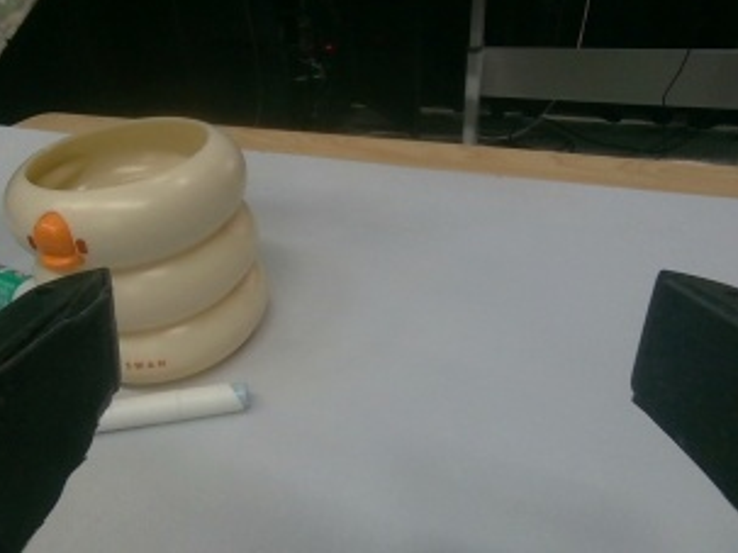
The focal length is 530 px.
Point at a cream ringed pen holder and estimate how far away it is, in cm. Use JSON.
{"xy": [125, 205], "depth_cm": 19.2}
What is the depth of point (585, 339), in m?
0.244
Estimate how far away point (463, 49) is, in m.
1.817
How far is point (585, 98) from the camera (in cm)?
153.2
